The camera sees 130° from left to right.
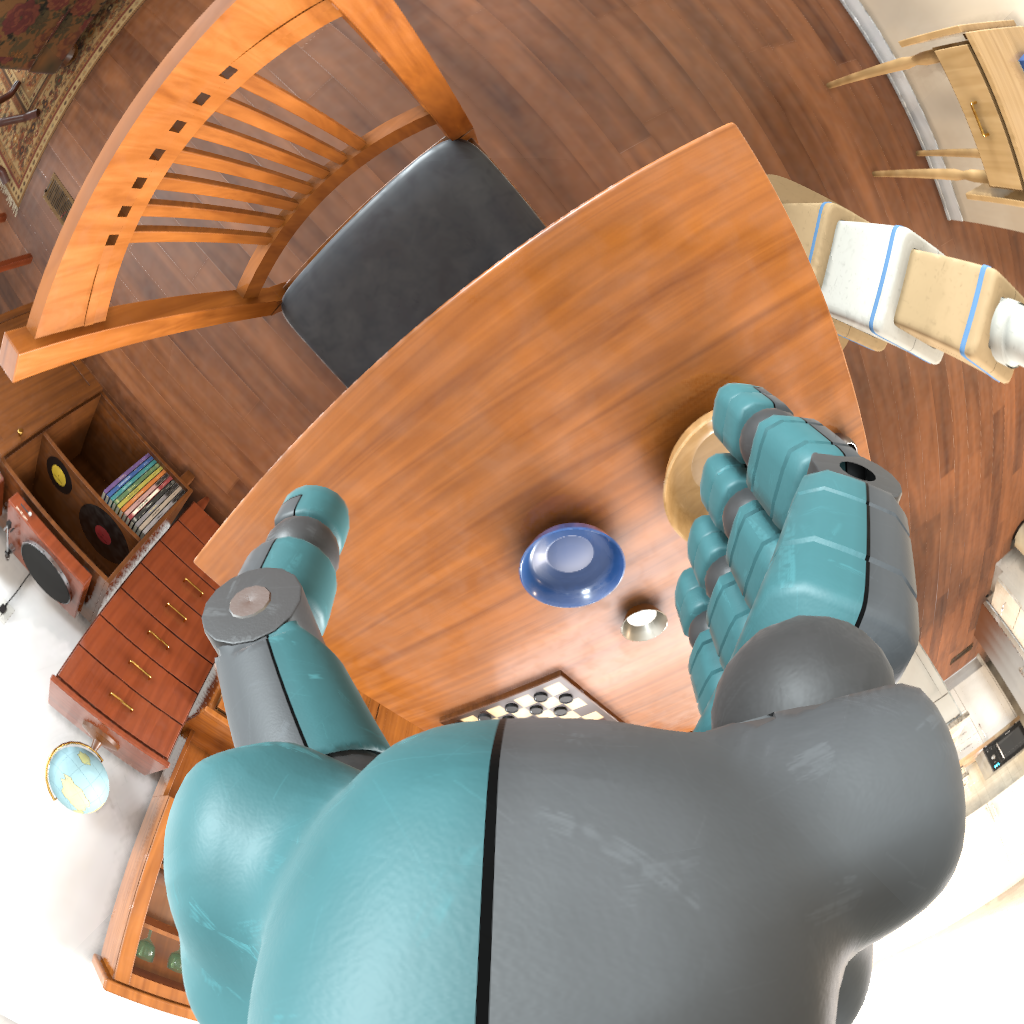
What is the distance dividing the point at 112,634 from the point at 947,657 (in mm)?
5661

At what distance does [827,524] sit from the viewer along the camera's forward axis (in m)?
0.062

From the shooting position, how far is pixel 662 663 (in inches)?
29.90

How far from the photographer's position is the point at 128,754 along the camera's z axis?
1014 mm

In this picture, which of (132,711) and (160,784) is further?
(160,784)

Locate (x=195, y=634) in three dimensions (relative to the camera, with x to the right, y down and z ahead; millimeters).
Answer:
(-1192, 461, 1365)

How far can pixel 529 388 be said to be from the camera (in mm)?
488

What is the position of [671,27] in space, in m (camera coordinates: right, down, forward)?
(0.502, -1.524, 0.754)

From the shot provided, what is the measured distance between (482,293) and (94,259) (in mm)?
411

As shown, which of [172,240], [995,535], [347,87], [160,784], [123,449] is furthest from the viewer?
[995,535]

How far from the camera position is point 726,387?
0.143 m

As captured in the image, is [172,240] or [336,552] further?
[172,240]

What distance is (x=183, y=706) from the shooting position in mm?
1173

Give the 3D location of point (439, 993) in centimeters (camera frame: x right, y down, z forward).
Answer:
(-0.4, 2.6, 1.4)

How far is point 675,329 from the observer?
0.443 m

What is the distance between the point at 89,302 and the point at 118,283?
166.6 centimetres

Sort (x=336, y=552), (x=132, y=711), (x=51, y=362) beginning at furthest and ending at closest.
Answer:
(x=132, y=711)
(x=51, y=362)
(x=336, y=552)

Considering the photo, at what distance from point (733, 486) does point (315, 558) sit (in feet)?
0.463

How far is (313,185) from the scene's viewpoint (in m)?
0.472

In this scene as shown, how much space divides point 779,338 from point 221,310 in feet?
2.436

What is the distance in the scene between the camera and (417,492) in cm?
56.5

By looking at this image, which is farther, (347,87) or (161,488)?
(161,488)

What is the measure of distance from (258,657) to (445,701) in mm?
821
